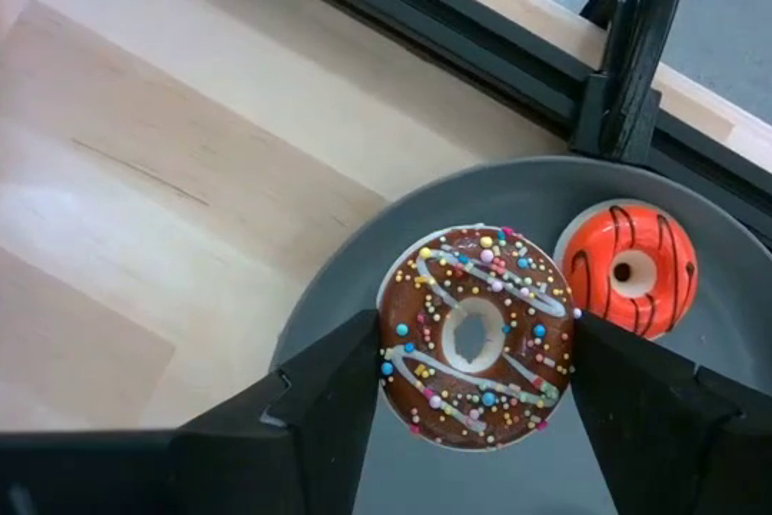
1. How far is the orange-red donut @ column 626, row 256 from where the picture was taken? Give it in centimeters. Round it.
16 centimeters
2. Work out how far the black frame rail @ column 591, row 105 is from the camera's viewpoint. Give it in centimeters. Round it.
15 centimeters
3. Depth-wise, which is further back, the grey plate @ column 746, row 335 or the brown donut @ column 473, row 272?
the grey plate
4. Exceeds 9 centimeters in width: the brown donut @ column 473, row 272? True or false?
false
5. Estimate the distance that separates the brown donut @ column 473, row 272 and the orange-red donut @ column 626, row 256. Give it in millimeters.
83 millimeters
